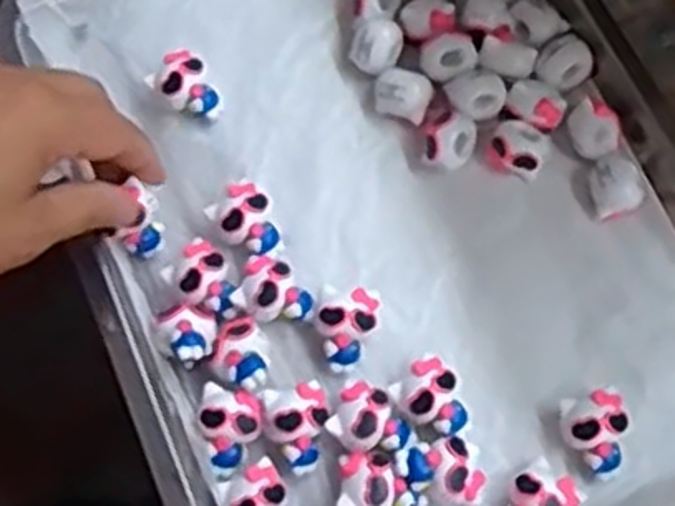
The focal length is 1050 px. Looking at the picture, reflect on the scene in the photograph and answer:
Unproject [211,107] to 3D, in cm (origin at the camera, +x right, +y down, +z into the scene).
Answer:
(-5.6, -6.5, 47.1)

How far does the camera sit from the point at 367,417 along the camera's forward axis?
1.333ft

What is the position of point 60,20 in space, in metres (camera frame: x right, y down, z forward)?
(-0.129, -0.109, 0.496)

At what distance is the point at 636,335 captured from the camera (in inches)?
16.96

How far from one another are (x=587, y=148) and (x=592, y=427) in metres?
0.124

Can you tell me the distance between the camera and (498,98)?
1.514ft

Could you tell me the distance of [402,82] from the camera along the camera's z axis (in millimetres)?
463

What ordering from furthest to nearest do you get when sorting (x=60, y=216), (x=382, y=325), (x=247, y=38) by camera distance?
(x=247, y=38) → (x=382, y=325) → (x=60, y=216)

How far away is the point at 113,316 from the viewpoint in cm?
43.1

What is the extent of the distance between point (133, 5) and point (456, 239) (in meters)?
0.192

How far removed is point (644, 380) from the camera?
424 mm

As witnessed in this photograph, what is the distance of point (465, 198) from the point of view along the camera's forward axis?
459 mm

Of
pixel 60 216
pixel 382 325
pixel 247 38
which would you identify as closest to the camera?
pixel 60 216

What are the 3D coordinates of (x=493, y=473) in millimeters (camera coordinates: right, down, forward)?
(62, 88, 415)

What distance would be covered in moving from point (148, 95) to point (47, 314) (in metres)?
0.684

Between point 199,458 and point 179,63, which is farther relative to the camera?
point 179,63

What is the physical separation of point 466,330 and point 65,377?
767 millimetres

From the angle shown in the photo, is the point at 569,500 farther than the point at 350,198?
No

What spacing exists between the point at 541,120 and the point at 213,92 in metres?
0.146

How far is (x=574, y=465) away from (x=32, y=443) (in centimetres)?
81.8

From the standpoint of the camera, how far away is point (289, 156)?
47.1 cm

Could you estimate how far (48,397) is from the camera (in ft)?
3.650

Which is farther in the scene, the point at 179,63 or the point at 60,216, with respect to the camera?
the point at 179,63
